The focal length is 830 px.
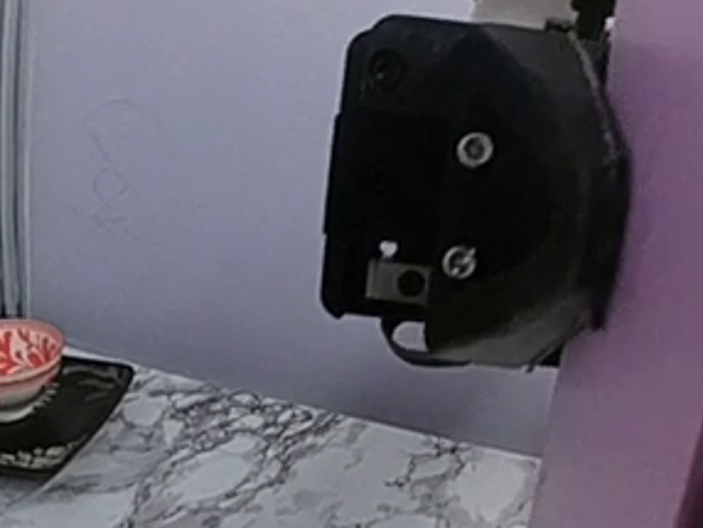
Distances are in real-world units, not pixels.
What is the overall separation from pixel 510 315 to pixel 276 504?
1.713 ft

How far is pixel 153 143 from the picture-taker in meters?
0.838

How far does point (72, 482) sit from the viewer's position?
605 mm

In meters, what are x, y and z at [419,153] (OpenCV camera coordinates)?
(0.014, -0.024, 0.177)

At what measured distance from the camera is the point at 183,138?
82.5 cm

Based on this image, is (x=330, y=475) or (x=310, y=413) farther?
(x=310, y=413)

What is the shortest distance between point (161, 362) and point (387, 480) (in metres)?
0.354

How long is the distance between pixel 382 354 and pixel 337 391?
66mm

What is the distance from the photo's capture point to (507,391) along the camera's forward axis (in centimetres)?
77.6

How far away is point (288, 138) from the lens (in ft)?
2.586

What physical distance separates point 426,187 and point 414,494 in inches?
19.42

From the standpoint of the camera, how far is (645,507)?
6.6cm

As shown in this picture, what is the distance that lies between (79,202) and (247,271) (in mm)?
215

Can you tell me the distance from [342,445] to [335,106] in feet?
1.007

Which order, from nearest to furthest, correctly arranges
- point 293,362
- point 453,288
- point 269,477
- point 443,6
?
1. point 453,288
2. point 269,477
3. point 443,6
4. point 293,362

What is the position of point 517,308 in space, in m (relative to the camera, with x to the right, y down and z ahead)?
(0.024, 0.006, 0.118)

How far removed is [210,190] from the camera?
829 millimetres

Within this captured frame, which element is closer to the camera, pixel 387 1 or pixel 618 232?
pixel 618 232

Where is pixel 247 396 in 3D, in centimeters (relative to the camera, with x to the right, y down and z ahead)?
(-9.8, 12.2, 76.6)

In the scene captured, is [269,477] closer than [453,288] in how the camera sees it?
No

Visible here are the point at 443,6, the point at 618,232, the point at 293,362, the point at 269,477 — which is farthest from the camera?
the point at 293,362

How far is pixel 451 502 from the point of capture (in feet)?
2.046

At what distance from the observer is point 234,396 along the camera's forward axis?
76.3 centimetres
